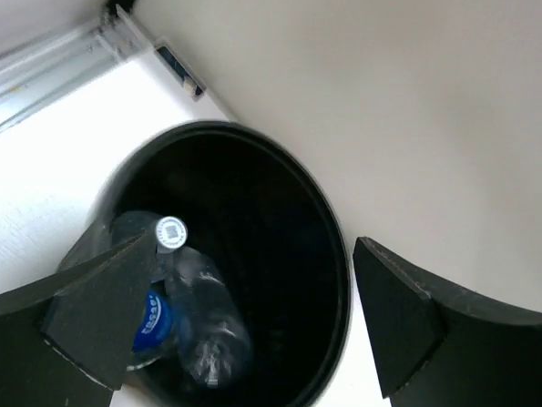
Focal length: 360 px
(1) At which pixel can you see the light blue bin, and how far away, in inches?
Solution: not in frame
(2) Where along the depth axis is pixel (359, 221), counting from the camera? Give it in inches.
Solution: 29.0
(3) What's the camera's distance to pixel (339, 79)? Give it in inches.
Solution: 21.8
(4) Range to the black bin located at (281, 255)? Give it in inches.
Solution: 15.5
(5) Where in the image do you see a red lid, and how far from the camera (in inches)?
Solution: not visible
